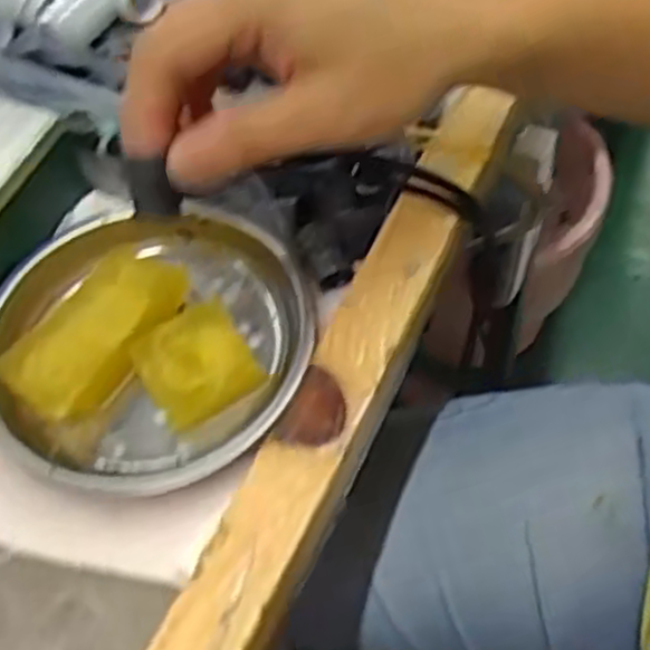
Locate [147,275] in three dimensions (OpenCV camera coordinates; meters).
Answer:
(-0.074, -0.021, 0.361)

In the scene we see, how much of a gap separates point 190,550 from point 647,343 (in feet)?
3.013

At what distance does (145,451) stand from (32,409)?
0.154ft

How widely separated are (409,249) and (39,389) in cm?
15.5

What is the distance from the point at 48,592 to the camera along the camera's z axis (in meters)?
0.308

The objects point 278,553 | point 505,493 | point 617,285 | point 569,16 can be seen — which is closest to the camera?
point 278,553

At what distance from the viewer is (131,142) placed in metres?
0.300

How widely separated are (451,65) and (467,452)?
213 mm

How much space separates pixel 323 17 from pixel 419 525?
24.7 centimetres

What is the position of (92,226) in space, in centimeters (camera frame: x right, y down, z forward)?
(-10.1, -4.3, 37.7)

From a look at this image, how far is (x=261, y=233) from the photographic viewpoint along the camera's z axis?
1.196 ft

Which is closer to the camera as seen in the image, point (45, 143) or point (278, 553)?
point (278, 553)

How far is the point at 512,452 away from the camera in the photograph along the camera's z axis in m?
0.432

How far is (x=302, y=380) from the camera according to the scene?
32.1 centimetres

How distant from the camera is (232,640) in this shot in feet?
0.890

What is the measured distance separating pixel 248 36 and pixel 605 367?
935 mm

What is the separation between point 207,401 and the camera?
1.086 feet

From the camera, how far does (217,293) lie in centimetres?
37.4

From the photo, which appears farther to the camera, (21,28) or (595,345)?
(595,345)

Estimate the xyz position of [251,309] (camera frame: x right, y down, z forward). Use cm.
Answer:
(-3.2, -0.7, 37.3)

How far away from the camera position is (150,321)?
0.348 metres

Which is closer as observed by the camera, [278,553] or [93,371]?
[278,553]

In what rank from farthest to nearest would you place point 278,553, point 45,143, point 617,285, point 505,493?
point 617,285 > point 505,493 > point 45,143 > point 278,553
